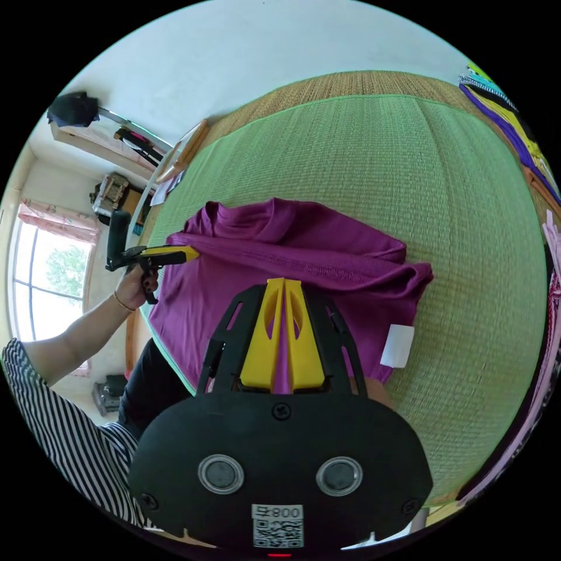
<question>Compute the norm of the vector from the surface at (339, 181) to the surface at (254, 190). Answer in cm. Tell me briefly.</question>
<answer>It comes to 20.8 cm.</answer>
<question>Is the surface at (380, 210) nearer to the point the photo was taken from than the surface at (231, 152)? (Y/N)</question>
<answer>Y</answer>
<question>If I'm looking through this camera, how far away is the surface at (414, 349)? Answer in cm. Tell me briefly.</question>
<answer>Close to 16.2 cm.</answer>
<question>How long would a straight line from the surface at (380, 210) to the surface at (184, 362) be? Answer in cm. Tell me briefly.</question>
<answer>53.1 cm</answer>
<question>How much distance separates the camera from the surface at (184, 362)? Answer in cm. Tell me briefly.</question>
<answer>The depth is 35.2 cm.</answer>
<question>Estimate depth: the surface at (254, 190). Answer in cm. Tell me briefly.</question>
<answer>Maybe 36.3 cm.</answer>
<question>Camera distance of the surface at (339, 181)? Answer in cm. Tell me briefly.</question>
<answer>I'd say 25.8 cm.</answer>
<question>distance from camera to the surface at (195, 302)? Answer in cm. Tell me briefly.</question>
<answer>It's 37.7 cm away.</answer>
